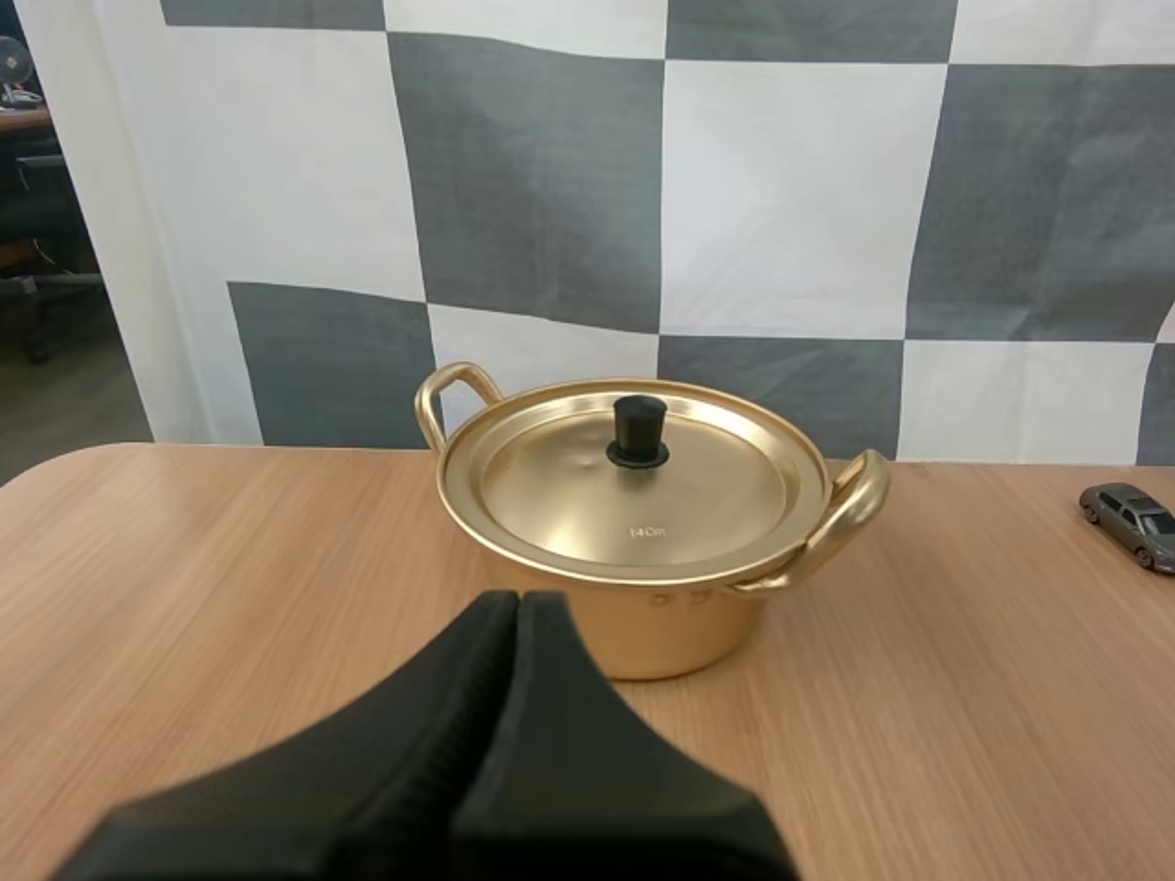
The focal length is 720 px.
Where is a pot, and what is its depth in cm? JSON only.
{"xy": [667, 503], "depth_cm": 29.6}
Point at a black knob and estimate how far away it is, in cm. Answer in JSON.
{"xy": [637, 448], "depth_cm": 31.9}
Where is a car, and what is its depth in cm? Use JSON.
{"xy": [1124, 509], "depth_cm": 38.3}
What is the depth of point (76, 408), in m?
2.26
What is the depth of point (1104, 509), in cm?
39.4
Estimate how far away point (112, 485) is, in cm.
43.6
